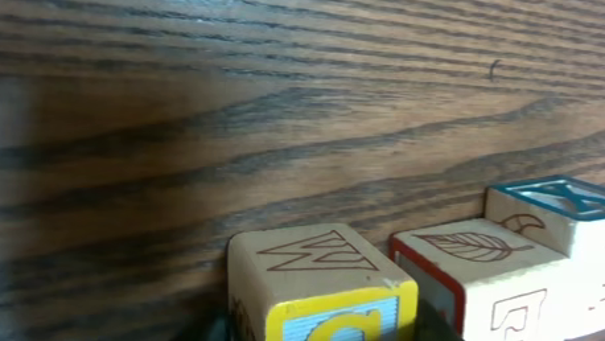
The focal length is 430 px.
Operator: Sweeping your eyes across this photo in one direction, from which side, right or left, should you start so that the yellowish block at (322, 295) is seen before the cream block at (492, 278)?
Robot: Left.
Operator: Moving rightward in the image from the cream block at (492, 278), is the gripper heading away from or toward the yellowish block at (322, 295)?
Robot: Away from.
